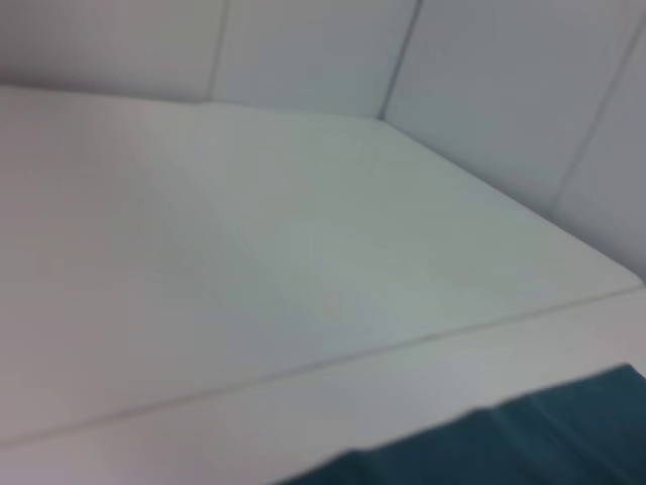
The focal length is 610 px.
true distance the spot at pixel (147,107) to the spot at pixel (435,104): 532 millimetres
more remote of the spot at pixel (481,78) and the spot at pixel (418,357): the spot at pixel (481,78)
closer one (the spot at pixel (147,107), the spot at pixel (256,86)): the spot at pixel (147,107)
